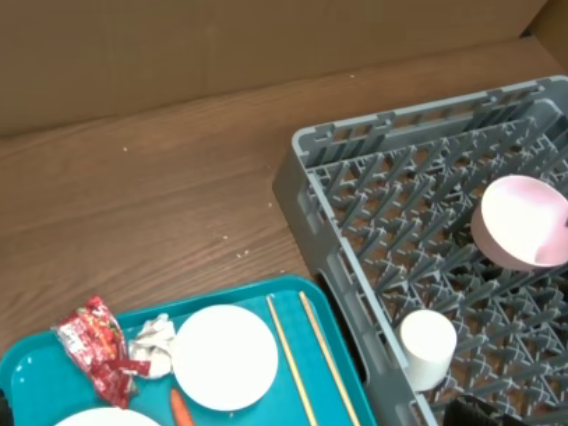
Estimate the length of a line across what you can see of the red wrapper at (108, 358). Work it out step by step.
Physical span ≈ 11.4 cm
Edge pixels: (75, 313), (133, 391)
Span in pixels = √((133 − 75)² + (391 − 313)²) = 97 px
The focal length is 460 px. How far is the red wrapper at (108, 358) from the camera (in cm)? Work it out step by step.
Depth = focal length × physical span ÷ span in pixels = 460 × 11.4 ÷ 97 = 54.1 cm
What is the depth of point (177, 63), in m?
0.668
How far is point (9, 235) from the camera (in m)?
0.608
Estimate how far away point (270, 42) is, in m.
0.693
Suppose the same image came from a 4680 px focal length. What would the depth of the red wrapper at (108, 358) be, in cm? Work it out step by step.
Depth = focal length × physical span ÷ span in pixels = 4680 × 11.4 ÷ 97 = 550.0 cm
